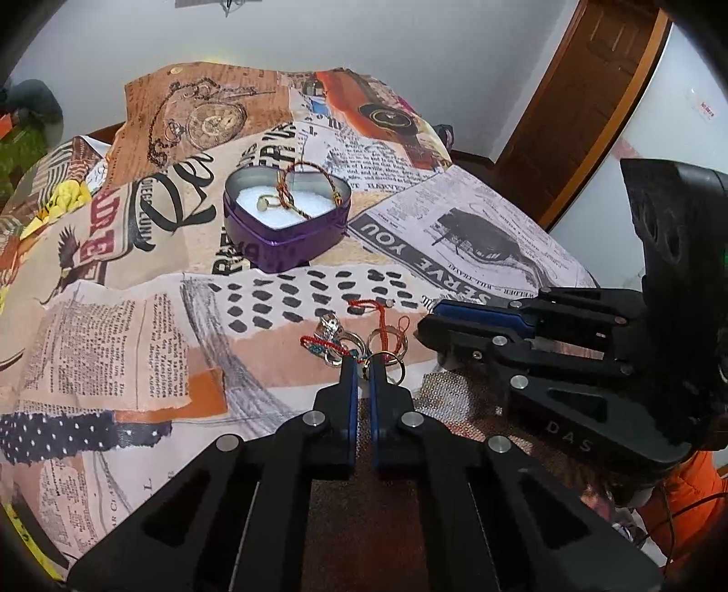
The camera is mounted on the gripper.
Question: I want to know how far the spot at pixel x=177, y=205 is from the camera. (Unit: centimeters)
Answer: 22.1 centimeters

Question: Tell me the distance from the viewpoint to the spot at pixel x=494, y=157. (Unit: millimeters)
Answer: 1944 millimeters

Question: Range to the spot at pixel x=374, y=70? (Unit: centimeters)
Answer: 116.7 centimeters

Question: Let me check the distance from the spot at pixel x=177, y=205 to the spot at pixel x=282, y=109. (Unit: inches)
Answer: 13.2 inches

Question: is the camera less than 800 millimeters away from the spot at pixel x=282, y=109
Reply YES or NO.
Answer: YES

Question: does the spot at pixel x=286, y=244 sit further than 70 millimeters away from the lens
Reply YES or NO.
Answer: YES

